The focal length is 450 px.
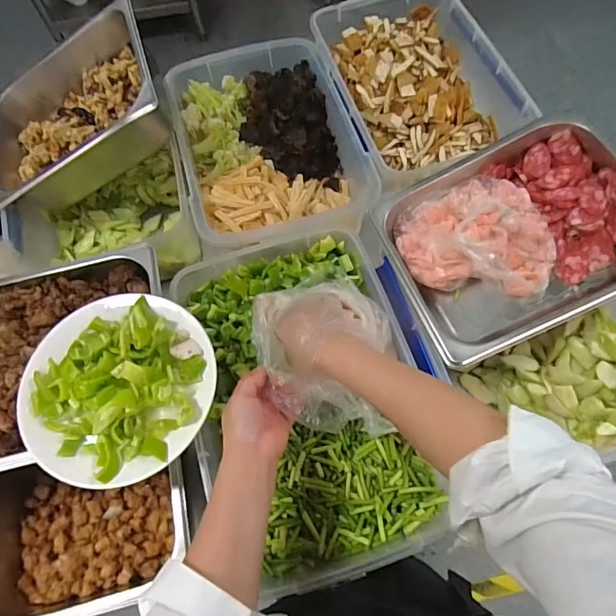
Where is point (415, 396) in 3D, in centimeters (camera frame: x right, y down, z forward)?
(9.5, 7.8, 39.6)

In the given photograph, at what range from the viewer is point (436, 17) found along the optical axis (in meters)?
0.84

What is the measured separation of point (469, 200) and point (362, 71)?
35.2cm

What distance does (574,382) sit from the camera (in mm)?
568

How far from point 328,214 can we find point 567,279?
1.156ft

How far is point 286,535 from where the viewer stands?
51.5 centimetres

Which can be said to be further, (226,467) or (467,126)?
(467,126)

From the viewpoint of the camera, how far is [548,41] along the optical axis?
206.8cm

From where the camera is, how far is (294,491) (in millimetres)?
551

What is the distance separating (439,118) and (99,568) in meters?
0.86

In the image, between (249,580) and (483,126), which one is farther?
(483,126)

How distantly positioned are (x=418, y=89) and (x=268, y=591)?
0.81 metres

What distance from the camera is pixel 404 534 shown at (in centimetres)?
51.1

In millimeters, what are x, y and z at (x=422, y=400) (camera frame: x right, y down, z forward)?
(100, 81, 393)

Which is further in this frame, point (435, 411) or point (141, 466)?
point (141, 466)

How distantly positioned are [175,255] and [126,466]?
1.189ft

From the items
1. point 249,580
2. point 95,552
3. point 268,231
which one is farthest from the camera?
point 268,231

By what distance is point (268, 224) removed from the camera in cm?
69.7

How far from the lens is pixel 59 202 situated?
0.77 meters

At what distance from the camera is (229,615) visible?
331 millimetres

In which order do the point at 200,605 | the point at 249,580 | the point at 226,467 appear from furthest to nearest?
1. the point at 226,467
2. the point at 249,580
3. the point at 200,605

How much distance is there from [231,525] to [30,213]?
61.4 centimetres

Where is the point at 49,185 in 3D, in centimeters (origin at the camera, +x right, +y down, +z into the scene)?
(-43.2, -20.5, 74.5)
